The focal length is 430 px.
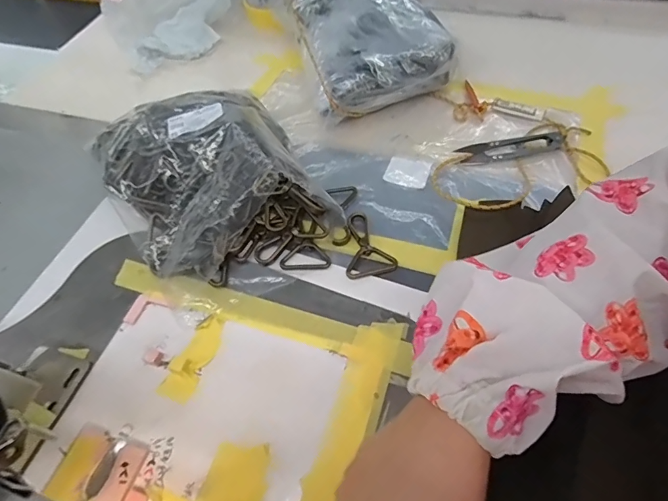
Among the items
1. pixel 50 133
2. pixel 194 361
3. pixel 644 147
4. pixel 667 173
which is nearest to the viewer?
pixel 667 173

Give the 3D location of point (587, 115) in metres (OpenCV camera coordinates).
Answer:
(0.273, -0.145, 0.438)

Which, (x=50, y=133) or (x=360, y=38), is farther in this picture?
(x=50, y=133)

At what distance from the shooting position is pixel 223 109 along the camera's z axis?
39.3 cm

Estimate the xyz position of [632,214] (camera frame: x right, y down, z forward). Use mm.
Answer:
(161, -20, 218)

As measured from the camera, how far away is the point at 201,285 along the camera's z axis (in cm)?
35.8

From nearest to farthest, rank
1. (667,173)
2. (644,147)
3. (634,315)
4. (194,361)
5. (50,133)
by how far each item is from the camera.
(634,315), (667,173), (194,361), (644,147), (50,133)

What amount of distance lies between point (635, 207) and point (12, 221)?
0.516 m

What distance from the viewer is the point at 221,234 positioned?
1.225 feet

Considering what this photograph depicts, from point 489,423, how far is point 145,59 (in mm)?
595

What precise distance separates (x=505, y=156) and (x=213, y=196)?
0.278 meters

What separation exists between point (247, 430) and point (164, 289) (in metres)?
0.138

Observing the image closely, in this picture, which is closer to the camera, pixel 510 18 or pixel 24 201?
pixel 24 201

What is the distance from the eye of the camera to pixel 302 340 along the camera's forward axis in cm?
32.1

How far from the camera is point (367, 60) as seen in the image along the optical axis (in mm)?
424

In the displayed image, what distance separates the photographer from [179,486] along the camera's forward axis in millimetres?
281

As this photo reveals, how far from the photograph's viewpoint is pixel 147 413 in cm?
30.9

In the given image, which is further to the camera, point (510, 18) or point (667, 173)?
point (510, 18)

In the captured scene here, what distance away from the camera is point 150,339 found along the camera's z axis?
341 mm

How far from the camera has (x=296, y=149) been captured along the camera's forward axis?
434mm

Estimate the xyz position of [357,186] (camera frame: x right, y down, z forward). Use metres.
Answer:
(0.023, -0.060, 0.399)

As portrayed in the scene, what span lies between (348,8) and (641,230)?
0.366 m

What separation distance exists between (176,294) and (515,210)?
0.948 feet
